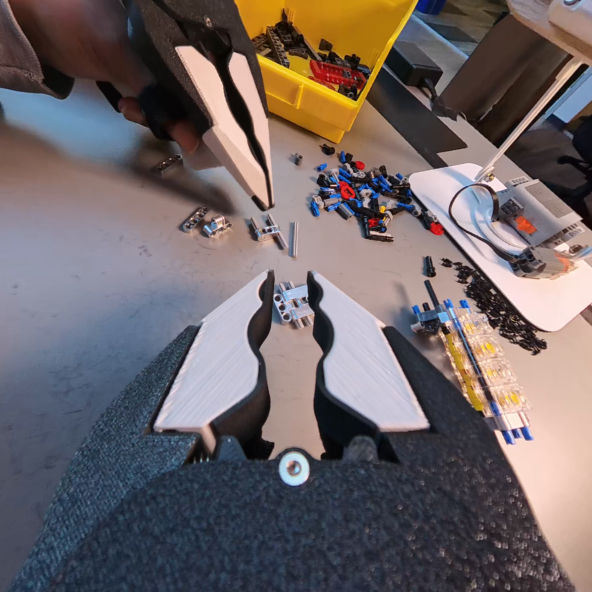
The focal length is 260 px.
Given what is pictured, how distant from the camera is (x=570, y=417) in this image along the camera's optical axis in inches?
8.38

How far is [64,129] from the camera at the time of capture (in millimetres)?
232

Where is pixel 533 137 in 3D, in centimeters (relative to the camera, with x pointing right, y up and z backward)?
(211.0, 141.0, -238.7)

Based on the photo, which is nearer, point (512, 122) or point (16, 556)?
point (16, 556)

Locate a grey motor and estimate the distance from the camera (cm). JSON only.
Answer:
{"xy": [538, 206], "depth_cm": 28.0}

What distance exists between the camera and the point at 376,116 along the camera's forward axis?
0.389 m

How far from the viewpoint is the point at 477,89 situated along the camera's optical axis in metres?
1.797

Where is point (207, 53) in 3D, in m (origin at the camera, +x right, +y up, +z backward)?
(-0.060, 0.162, -0.179)

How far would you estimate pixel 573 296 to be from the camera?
11.24 inches

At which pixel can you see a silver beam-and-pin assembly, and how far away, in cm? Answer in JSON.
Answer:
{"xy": [294, 306], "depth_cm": 19.5}

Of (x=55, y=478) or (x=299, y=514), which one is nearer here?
(x=299, y=514)

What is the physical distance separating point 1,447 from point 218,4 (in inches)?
10.97

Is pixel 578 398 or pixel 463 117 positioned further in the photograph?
pixel 463 117

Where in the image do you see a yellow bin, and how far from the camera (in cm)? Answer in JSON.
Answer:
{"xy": [306, 105], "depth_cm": 28.8}

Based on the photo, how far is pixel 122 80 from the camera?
0.188 m

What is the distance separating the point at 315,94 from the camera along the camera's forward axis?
0.276 metres

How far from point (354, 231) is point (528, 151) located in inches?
114.39

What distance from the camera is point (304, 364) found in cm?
18.1

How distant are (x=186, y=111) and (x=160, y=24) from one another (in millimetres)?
38
